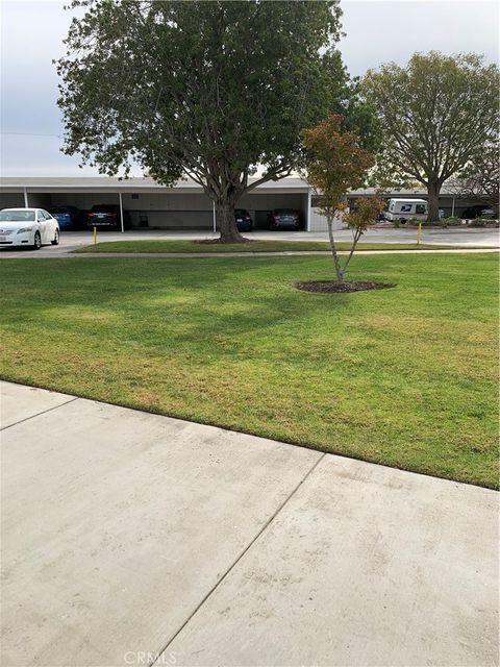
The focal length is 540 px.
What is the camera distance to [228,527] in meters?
2.71

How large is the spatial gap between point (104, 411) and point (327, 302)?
16.0ft

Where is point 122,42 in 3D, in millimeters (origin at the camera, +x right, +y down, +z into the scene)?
(-4564, -10414, 19250)

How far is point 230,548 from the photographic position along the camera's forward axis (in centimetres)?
255

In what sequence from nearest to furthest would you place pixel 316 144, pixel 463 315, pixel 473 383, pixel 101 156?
pixel 473 383
pixel 463 315
pixel 316 144
pixel 101 156

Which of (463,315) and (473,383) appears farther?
(463,315)

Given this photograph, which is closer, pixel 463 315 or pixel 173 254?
pixel 463 315

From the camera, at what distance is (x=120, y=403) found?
4316 millimetres

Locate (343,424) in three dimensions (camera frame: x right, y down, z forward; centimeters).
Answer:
(67, 65, 385)

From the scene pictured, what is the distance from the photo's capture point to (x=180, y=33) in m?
18.3

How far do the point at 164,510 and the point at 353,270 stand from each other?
416 inches

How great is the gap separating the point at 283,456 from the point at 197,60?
62.0 ft

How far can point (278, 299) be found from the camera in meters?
8.77

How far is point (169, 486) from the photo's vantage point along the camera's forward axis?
3104 millimetres

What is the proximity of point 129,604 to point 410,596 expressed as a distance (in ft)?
3.81

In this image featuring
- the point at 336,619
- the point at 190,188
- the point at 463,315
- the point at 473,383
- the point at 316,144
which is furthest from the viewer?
the point at 190,188

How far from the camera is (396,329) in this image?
6.52 m

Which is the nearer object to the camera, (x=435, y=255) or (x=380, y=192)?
(x=380, y=192)

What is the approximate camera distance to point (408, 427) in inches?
148

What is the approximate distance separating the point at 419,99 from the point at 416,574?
1673 inches

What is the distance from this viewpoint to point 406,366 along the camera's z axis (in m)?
5.12

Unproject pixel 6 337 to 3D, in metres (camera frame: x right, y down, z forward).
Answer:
(-2.90, 0.04, 6.41)

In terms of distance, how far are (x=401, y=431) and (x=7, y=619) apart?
102 inches
